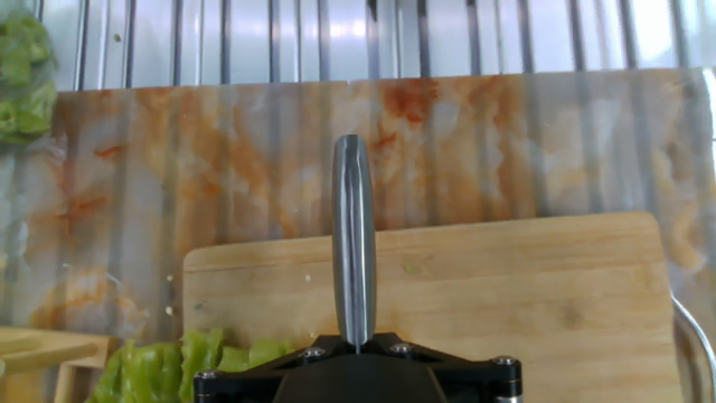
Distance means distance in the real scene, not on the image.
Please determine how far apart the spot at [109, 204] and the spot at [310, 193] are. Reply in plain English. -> It comes to 15.7 centimeters.
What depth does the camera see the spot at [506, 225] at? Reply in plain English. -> The camera is 36.2 centimeters from the spot at [506, 225].
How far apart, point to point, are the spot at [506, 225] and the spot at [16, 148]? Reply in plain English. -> About 38.8 centimeters.
